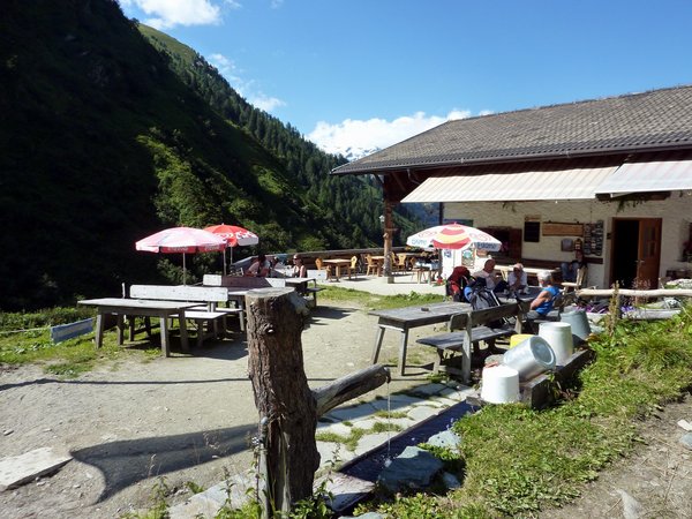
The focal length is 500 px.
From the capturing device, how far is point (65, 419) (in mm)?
5016

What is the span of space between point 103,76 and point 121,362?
51300 mm

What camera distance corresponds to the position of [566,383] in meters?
5.14

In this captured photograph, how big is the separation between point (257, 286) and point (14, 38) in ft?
151

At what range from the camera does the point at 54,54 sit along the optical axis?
46.5 m

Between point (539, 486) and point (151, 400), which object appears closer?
point (539, 486)

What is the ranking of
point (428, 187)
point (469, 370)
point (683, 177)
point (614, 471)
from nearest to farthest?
point (614, 471), point (469, 370), point (683, 177), point (428, 187)

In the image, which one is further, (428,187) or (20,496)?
(428,187)

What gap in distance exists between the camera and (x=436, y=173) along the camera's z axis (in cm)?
1473

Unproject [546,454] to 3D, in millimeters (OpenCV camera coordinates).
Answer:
(1463, 1429, 3643)

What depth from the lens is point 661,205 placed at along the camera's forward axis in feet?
36.8

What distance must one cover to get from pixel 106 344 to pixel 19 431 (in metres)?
3.66

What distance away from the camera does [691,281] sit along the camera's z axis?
29.5 feet

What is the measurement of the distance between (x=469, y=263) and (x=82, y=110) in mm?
41017

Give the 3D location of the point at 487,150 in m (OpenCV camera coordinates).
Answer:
(3.77, -2.91, 13.28)

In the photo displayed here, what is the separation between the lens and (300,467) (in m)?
2.92

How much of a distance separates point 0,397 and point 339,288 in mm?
10194

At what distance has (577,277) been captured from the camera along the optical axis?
40.0ft

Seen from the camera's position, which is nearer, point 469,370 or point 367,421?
point 367,421

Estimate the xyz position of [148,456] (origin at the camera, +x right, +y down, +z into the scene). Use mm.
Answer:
(-1669, 1659, 4203)

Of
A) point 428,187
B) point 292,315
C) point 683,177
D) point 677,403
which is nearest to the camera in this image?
point 292,315

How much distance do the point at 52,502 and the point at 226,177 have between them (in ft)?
176

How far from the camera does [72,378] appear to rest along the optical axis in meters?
6.36
